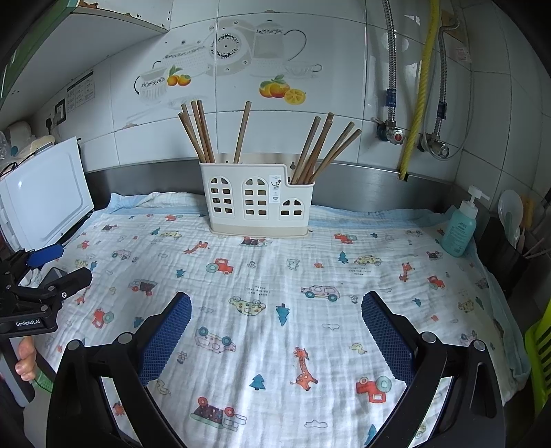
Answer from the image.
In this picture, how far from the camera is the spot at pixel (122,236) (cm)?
Around 38.5cm.

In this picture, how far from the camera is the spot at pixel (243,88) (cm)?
Around 37.6cm.

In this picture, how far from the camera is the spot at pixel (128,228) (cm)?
Around 40.8cm.

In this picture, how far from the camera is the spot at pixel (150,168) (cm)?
Around 46.7cm.

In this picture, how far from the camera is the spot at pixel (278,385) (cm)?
Around 18.3cm.

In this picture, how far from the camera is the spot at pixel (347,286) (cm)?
Around 29.9cm.

